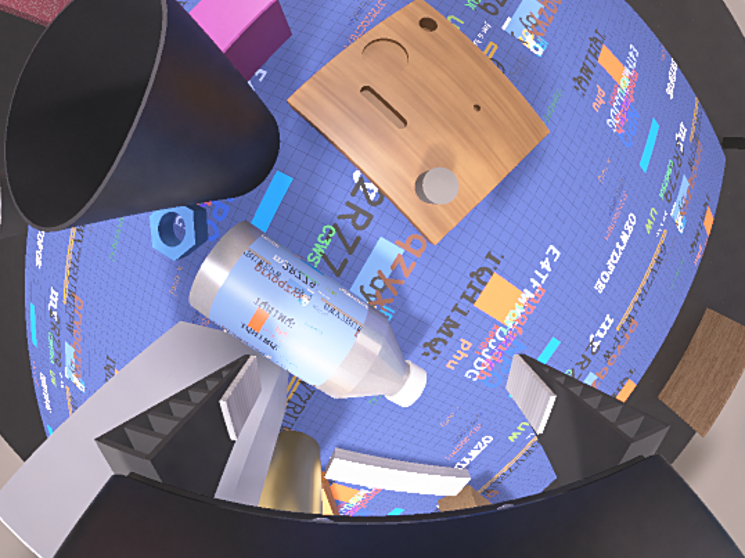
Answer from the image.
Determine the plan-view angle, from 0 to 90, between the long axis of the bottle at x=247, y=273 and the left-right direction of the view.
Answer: 36°
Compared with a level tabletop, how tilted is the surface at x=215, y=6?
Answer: 0°
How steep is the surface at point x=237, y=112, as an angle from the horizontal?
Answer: 88°
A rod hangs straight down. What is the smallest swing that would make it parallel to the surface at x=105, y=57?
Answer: 2°
